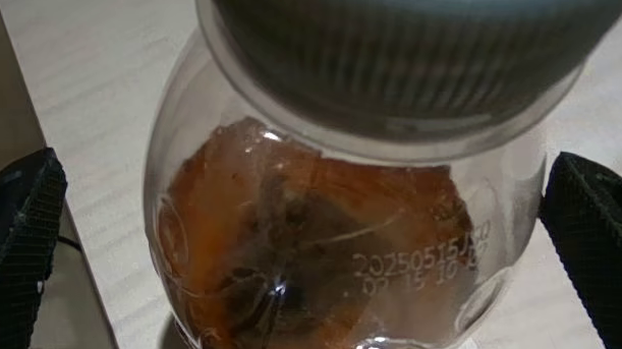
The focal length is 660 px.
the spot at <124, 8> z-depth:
317 mm
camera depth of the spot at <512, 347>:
259 mm
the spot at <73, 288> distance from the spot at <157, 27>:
831 mm
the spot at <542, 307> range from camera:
265 mm
